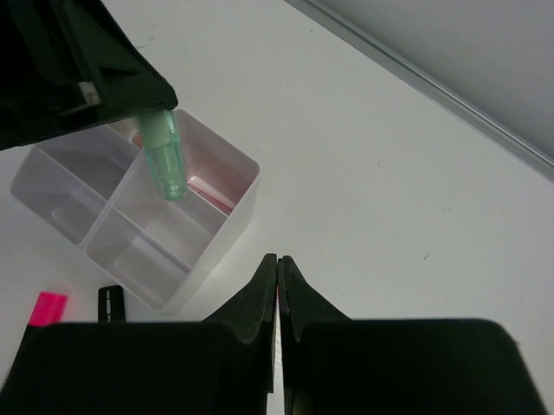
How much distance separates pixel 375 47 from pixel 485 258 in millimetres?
347

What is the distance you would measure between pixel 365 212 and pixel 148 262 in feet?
0.86

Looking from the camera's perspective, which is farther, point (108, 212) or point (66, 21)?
point (108, 212)

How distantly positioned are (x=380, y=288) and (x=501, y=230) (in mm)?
189

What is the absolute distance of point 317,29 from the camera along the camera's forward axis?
510 mm

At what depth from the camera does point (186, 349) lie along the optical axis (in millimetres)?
32

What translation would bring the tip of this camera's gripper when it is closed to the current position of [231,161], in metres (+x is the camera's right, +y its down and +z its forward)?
(-0.044, -0.067, 0.160)

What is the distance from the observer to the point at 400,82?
1.635 feet

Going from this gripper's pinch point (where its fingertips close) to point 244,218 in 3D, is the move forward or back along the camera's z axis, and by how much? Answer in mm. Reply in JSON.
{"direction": "forward", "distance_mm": 196}

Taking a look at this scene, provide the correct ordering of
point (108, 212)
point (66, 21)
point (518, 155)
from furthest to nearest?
point (518, 155) > point (108, 212) > point (66, 21)

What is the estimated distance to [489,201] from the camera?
1.485 feet

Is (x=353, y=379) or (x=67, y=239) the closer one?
(x=353, y=379)

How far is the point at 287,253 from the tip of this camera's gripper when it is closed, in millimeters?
249

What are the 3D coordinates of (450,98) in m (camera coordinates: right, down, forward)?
(0.253, -0.172, 0.512)

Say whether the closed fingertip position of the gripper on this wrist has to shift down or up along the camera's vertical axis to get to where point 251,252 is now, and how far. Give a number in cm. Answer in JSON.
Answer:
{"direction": "down", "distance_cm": 2.6}

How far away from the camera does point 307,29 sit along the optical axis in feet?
1.67

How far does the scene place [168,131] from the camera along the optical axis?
0.732ft

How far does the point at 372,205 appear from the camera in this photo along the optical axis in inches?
16.93

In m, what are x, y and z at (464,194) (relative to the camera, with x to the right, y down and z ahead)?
(0.241, -0.023, 0.451)

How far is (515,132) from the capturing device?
0.52 m

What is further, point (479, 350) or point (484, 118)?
point (484, 118)

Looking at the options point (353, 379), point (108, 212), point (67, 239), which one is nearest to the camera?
point (353, 379)

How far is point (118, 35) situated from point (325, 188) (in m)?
0.29

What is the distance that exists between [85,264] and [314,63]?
15.58 inches

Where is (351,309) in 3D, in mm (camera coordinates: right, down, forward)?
(78, 111, 385)

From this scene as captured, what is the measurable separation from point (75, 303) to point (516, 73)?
2.027 feet

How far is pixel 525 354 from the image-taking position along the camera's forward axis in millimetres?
392
